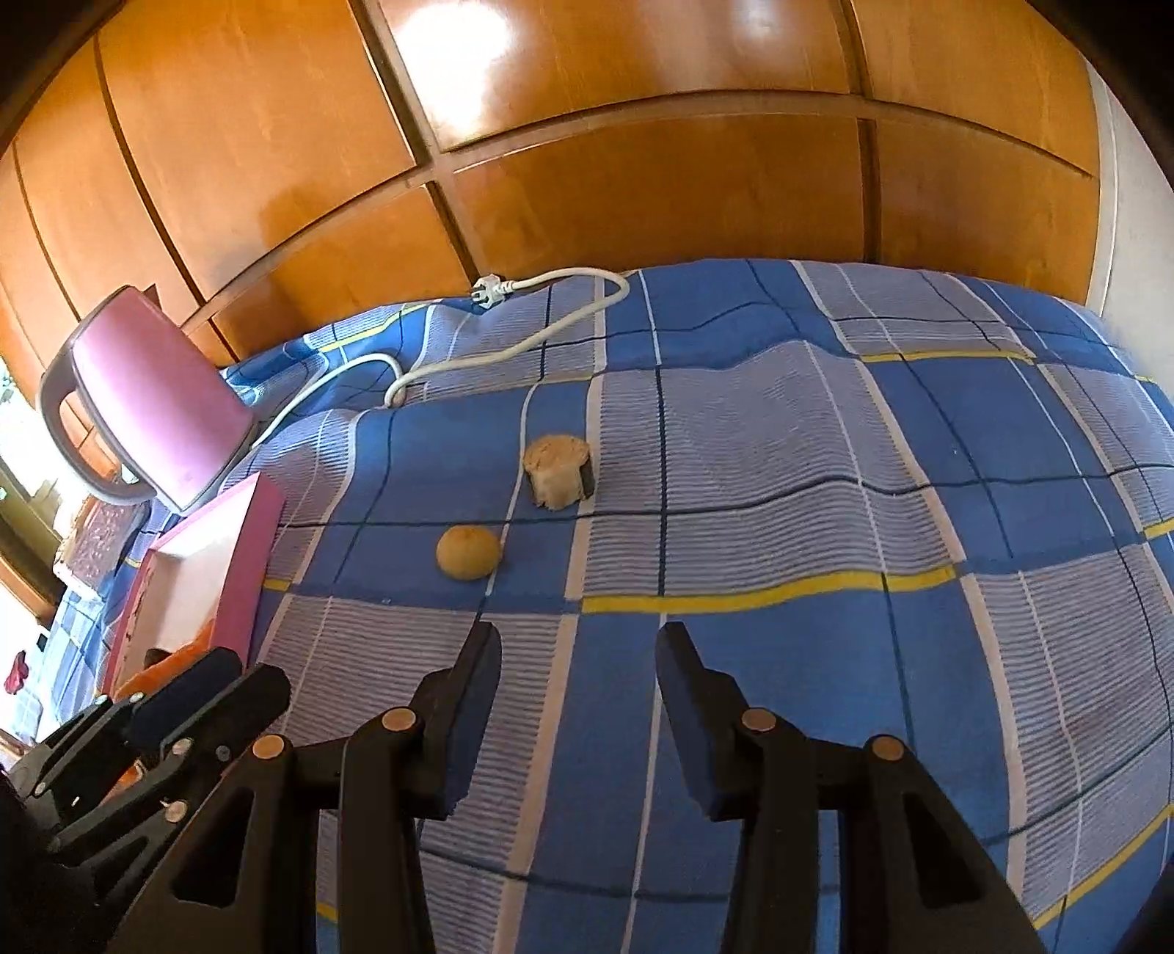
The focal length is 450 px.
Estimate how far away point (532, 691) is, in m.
0.16
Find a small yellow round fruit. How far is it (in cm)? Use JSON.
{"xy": [467, 551], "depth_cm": 19.5}
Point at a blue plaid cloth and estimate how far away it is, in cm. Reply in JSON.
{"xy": [899, 494], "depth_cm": 16.9}
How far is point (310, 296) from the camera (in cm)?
40.8
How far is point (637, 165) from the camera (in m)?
0.30
